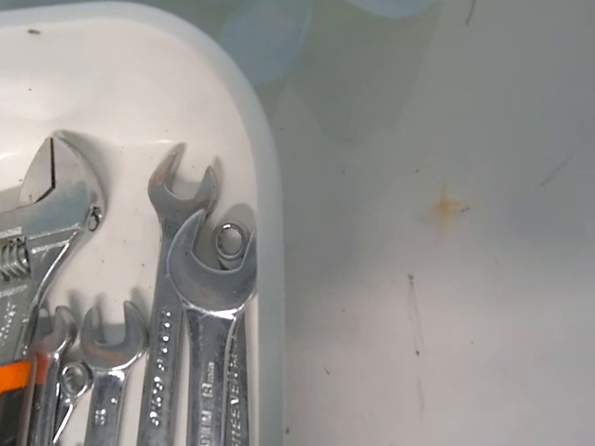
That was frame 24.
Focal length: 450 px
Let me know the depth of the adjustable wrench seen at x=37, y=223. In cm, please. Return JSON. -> {"value_cm": 17.4}
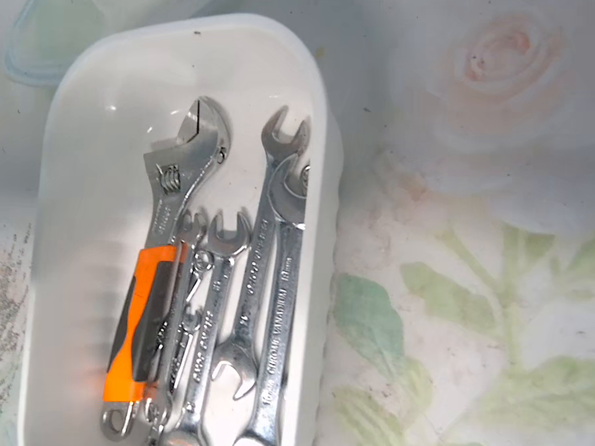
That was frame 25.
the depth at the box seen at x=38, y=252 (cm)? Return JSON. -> {"value_cm": 23.7}
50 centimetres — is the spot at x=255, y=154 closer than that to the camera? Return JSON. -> {"value": true}
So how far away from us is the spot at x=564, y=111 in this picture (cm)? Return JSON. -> {"value_cm": 21.3}
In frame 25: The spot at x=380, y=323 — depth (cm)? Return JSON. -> {"value_cm": 23.2}
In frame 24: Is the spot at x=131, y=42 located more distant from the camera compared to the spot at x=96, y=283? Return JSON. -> {"value": false}
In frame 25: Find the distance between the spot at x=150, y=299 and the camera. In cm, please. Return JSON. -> {"value_cm": 26.3}
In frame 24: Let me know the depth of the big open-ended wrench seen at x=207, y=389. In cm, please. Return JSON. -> {"value_cm": 16.7}
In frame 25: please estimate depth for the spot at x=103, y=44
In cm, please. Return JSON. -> {"value_cm": 23.0}
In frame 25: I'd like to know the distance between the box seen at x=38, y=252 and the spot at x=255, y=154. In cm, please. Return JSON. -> {"value_cm": 13.5}
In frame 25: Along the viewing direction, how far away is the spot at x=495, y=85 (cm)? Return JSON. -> {"value_cm": 22.4}
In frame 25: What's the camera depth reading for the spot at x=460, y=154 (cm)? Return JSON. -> {"value_cm": 22.6}
